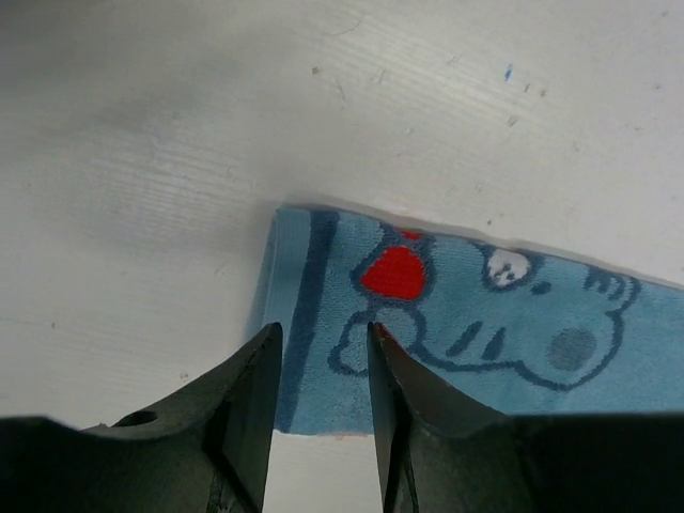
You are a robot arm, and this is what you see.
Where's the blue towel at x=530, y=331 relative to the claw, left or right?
Right.
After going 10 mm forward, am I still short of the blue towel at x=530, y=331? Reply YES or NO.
YES.
